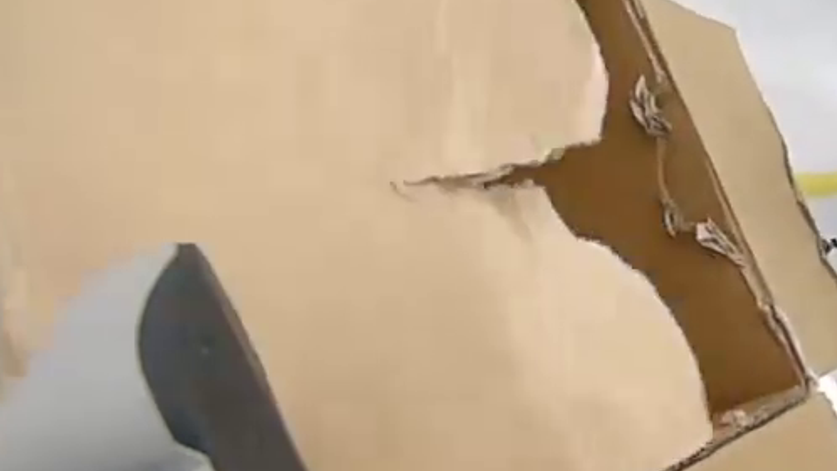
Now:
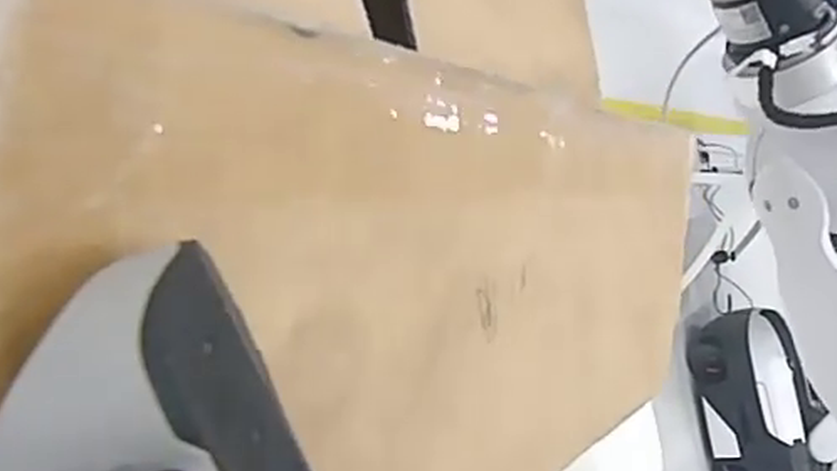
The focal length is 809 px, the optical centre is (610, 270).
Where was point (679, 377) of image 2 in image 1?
out of view
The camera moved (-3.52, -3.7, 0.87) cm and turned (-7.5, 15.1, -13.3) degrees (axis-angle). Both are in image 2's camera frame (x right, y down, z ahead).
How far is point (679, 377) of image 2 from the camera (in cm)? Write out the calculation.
Same point in image 1: out of view, so can't triangulate
Depth ≈ 300.0 cm
